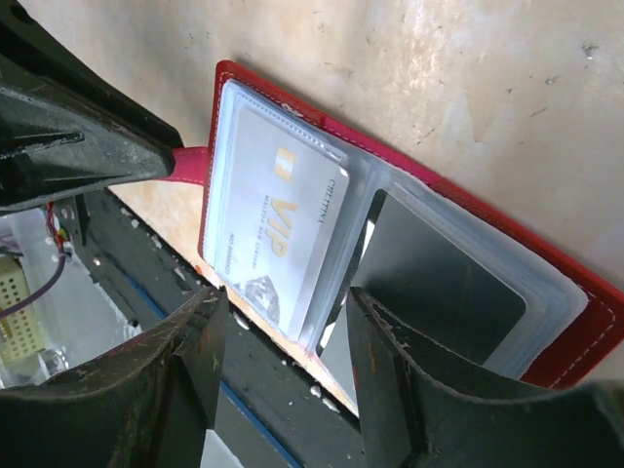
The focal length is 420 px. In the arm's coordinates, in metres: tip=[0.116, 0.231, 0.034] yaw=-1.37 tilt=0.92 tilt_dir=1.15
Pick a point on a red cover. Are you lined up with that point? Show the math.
Red cover: pixel (606, 321)
Going straight down, the gripper lands at: (317, 279)
Offset right in the picture ~ 0.087 m
Offset up in the picture ~ 0.021 m (measured in the arm's xy plane; from this camera angle, the point appears below the landing spot)
Picture right, in the arm's axes = (cos(yaw), sin(yaw)) = (cos(-1.37), sin(-1.37)) = (0.199, -0.980)
Picture up, in the arm's axes = (-sin(yaw), cos(yaw)) = (0.980, 0.199)
Move = offset right * picture right + offset up * picture up = 0.087 * (0.199, -0.980) + 0.021 * (0.980, 0.199) = (0.038, -0.081) m
Goal = tip + move = (0.116, 0.231) + (0.038, -0.081) = (0.154, 0.150) m
Distance to move = sqrt(0.038**2 + (-0.081)**2) = 0.089 m
Lined up (within 0.02 m)? 0.089 >= 0.02, so no
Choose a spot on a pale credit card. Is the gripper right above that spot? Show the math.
Pale credit card: pixel (273, 207)
Going straight down, the gripper lands at: (317, 279)
Offset right in the picture ~ -0.023 m
Offset up in the picture ~ 0.024 m
Picture right, in the arm's axes = (cos(yaw), sin(yaw)) = (cos(-1.37), sin(-1.37)) = (0.199, -0.980)
Picture up, in the arm's axes = (-sin(yaw), cos(yaw)) = (0.980, 0.199)
Move = offset right * picture right + offset up * picture up = -0.023 * (0.199, -0.980) + 0.024 * (0.980, 0.199) = (0.019, 0.027) m
Goal = tip + move = (0.116, 0.231) + (0.019, 0.027) = (0.135, 0.258) m
Distance to move = sqrt(0.019**2 + 0.027**2) = 0.033 m
Lined up (within 0.02 m)? 0.033 >= 0.02, so no
